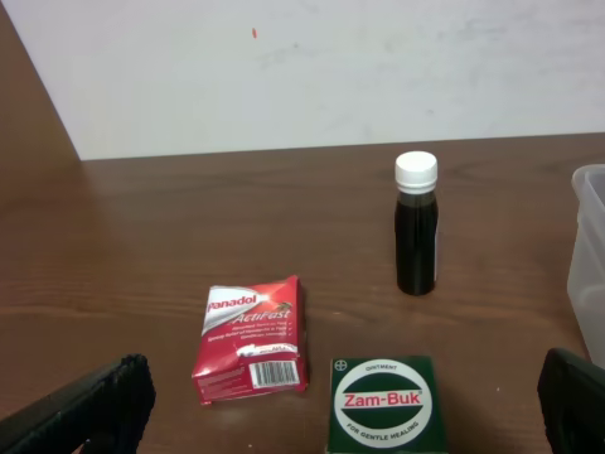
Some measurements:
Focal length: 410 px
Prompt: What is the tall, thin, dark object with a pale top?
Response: It is a small bottle filled with dark liquid.

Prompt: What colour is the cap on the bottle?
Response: White

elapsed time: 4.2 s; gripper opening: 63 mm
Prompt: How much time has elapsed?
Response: 4.2 s

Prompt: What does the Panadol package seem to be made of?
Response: Thin cardboard

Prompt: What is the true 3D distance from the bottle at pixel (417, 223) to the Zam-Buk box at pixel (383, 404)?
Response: Close to 13.0cm.

